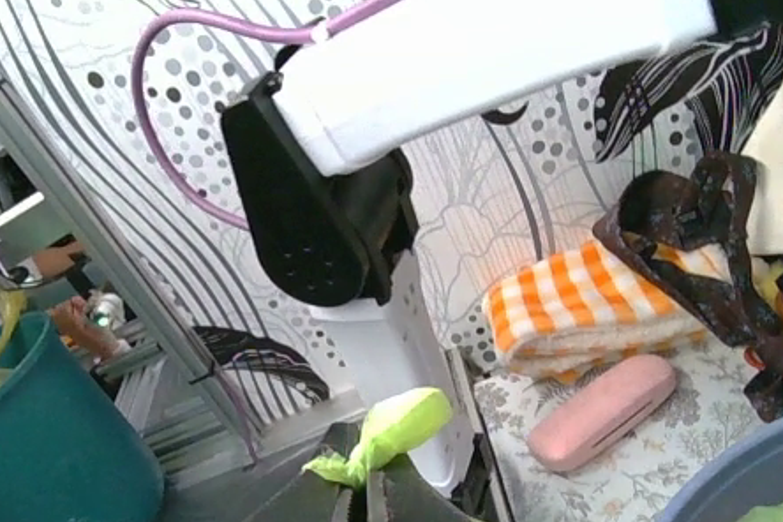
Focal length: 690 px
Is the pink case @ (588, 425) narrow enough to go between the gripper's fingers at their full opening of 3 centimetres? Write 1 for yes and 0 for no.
0

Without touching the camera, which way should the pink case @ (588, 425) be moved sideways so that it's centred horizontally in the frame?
left

